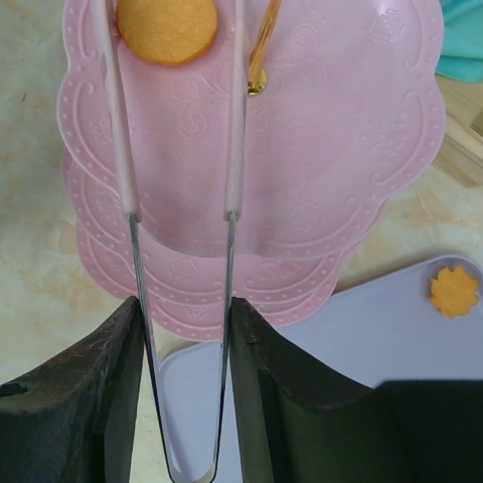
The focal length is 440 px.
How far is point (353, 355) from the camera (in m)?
0.38
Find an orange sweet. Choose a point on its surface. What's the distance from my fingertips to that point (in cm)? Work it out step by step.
Where the fingertips would meet: at (188, 304), depth ≈ 14.9 cm
Orange sweet: at (169, 27), depth ≈ 17.5 cm
Ahead = object depth - fingertip depth = 17.5 - 14.9 = 2.6 cm
Right of the fingertips ≈ -0.9 cm
Down from the fingertips ≈ -10.8 cm
Total distance = sqrt(ahead^2 + right^2 + down^2) = sqrt(2.6^2 + (-0.9)^2 + (-10.8)^2) = 11.1 cm
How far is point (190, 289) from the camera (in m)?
0.26
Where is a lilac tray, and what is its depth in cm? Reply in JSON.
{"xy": [379, 334], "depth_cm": 38.3}
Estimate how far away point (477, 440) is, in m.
0.03
